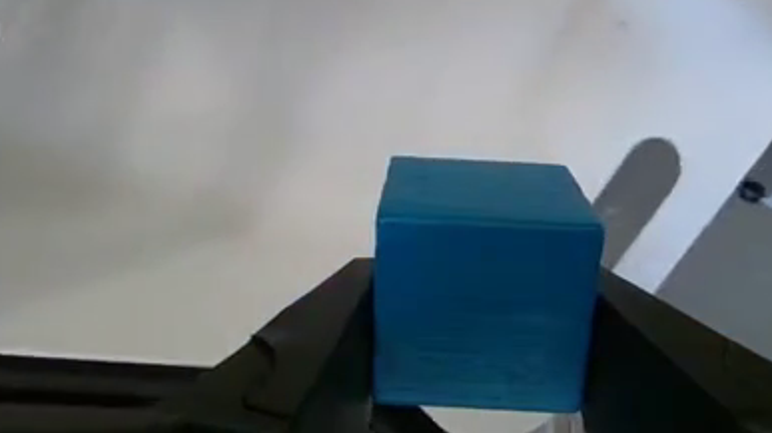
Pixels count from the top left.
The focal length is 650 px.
I'd like the distance from the camera to the small blue block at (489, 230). Round it.
9 centimeters.
